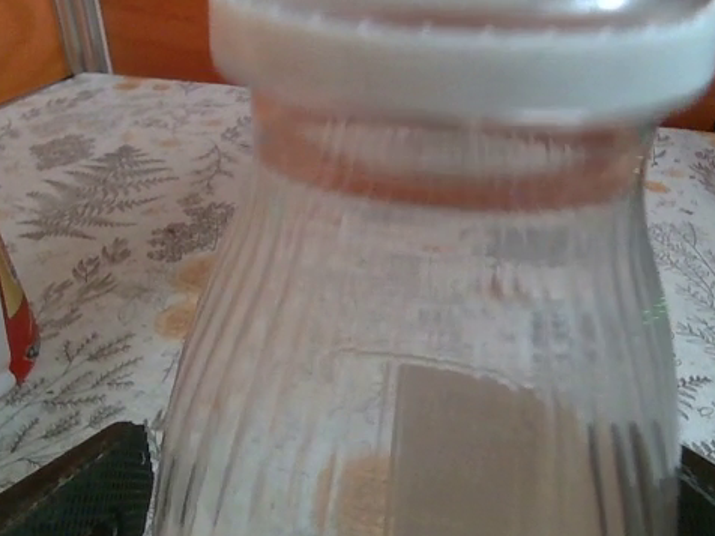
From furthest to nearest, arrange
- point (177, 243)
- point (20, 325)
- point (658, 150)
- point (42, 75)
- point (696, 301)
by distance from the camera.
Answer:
point (42, 75) > point (658, 150) > point (177, 243) > point (696, 301) > point (20, 325)

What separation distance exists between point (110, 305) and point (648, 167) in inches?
16.64

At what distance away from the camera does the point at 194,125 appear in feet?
1.777

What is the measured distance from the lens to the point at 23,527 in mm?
65

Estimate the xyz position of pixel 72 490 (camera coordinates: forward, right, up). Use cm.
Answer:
(7.4, -3.5, -2.8)

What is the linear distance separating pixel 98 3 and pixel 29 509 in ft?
2.474

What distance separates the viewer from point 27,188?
428 mm

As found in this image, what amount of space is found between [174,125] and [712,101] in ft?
1.789

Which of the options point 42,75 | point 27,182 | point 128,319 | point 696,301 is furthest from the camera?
point 42,75

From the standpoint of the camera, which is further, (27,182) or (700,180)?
(700,180)

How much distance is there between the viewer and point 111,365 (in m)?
0.276

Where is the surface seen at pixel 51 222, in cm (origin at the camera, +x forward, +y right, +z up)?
(38.7, -20.1, 3.0)

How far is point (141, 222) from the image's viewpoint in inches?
15.32

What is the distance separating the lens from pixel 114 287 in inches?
12.89

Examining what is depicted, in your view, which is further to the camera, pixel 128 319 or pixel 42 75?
pixel 42 75

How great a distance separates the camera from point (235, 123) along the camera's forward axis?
0.548m

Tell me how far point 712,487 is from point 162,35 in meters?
0.734

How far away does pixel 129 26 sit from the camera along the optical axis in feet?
2.255

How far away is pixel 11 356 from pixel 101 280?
8.8 cm

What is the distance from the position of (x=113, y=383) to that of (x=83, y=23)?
0.580 meters

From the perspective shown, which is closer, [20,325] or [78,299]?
[20,325]

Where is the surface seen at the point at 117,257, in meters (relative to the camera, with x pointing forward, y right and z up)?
(0.354, -0.144, 0.006)

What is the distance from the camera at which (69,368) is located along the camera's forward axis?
27.4 centimetres
